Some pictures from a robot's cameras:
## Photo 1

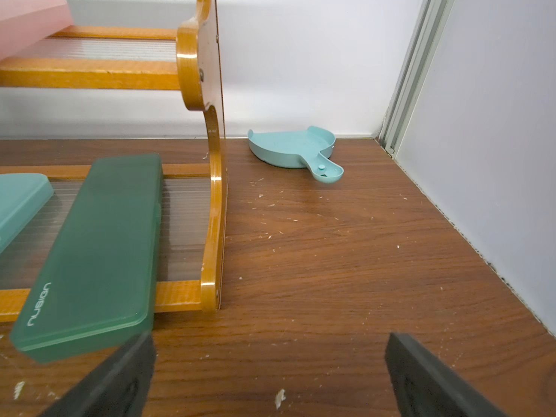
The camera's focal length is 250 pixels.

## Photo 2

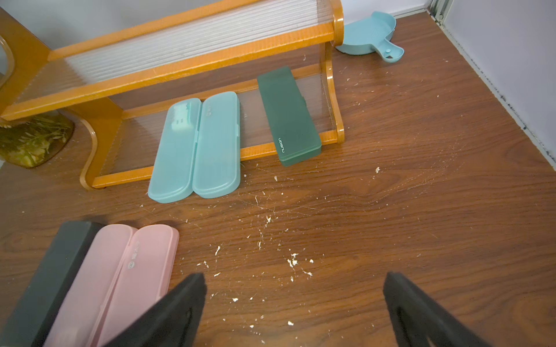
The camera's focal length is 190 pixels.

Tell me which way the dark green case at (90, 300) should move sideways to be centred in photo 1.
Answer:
right
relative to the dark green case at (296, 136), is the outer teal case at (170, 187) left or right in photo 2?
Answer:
left
